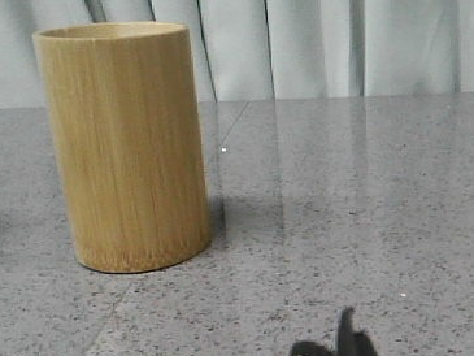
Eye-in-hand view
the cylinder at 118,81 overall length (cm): 15.0
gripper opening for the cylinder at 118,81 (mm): 78
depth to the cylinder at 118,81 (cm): 32.4
